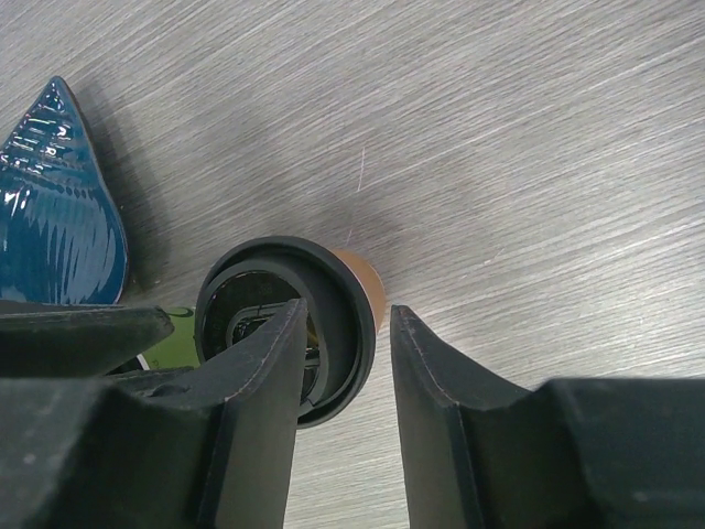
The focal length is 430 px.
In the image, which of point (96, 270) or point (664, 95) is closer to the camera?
point (664, 95)

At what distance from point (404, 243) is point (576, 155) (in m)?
0.110

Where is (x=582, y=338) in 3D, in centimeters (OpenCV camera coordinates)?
(13.3, 4.4, 25.1)

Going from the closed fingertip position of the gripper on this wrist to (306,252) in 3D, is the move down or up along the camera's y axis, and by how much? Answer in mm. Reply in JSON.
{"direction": "up", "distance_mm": 23}

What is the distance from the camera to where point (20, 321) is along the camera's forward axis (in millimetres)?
144

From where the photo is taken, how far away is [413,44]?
260 mm

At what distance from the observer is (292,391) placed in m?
0.119

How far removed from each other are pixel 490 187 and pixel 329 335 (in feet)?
0.472

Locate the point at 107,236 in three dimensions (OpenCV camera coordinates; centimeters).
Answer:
(-18.0, -2.0, 31.2)

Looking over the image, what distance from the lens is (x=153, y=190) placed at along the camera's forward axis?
1.049 ft

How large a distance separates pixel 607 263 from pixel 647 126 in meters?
0.077

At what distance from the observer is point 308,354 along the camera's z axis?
0.178m

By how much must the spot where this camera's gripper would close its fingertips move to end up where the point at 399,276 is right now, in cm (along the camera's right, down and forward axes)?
(3.2, -1.0, 12.7)

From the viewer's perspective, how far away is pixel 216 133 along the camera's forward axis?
301 millimetres

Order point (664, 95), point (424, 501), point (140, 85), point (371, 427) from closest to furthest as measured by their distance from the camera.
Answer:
point (424, 501)
point (664, 95)
point (371, 427)
point (140, 85)

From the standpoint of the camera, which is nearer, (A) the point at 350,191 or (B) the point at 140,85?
(A) the point at 350,191

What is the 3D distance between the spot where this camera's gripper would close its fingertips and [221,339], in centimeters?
7.4

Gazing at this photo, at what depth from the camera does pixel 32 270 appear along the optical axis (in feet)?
1.116

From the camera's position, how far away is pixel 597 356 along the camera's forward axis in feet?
0.818

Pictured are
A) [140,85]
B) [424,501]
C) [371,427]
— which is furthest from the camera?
[140,85]

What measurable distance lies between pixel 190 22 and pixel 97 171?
0.122 m

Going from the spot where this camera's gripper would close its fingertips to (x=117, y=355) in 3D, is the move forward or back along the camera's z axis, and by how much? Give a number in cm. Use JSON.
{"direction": "forward", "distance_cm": 2.5}

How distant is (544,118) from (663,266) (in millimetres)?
105

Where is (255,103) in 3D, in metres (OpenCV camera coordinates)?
(-0.067, -0.109, 0.291)

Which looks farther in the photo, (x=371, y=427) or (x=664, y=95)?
(x=371, y=427)

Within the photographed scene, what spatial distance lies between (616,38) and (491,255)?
0.134m

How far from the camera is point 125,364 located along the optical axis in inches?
8.07
